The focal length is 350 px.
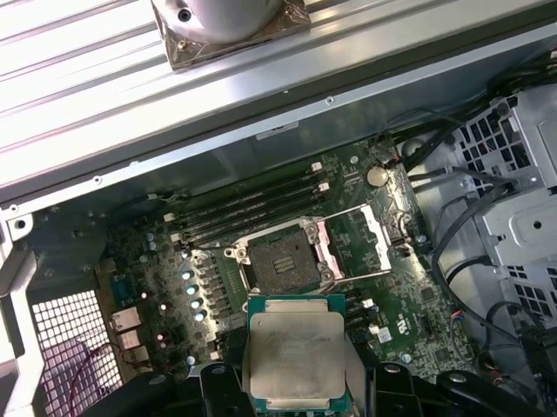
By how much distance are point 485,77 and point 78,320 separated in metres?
0.374

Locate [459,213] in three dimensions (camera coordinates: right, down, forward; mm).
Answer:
(187, 1, 349)

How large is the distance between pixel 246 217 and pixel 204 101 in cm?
13.3

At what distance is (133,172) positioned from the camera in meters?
0.193

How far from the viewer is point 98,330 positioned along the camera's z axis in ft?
0.939

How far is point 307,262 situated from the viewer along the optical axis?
33.0cm

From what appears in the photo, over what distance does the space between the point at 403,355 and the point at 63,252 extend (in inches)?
11.88

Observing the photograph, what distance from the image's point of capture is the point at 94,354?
0.269m

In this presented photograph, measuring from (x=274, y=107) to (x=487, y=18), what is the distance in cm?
29.8

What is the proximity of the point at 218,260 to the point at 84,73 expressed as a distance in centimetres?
24.7

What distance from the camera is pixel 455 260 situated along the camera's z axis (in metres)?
0.344

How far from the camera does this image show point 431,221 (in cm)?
34.8

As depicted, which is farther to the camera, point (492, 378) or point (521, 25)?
point (492, 378)

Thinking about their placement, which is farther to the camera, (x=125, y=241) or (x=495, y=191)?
(x=125, y=241)

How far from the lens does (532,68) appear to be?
256mm

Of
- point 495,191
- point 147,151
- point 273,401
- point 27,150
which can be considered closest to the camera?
point 273,401

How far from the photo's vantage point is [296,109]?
19.3 centimetres

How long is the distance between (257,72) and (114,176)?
8.88 inches

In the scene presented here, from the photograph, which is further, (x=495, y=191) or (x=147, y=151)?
(x=495, y=191)

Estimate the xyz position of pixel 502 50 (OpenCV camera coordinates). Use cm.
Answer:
(12.8, -9.2, 19.4)

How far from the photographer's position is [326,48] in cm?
36.4

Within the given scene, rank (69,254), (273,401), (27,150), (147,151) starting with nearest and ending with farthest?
1. (273,401)
2. (147,151)
3. (69,254)
4. (27,150)

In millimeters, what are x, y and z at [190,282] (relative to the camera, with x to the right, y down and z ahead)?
(-83, 68, 333)
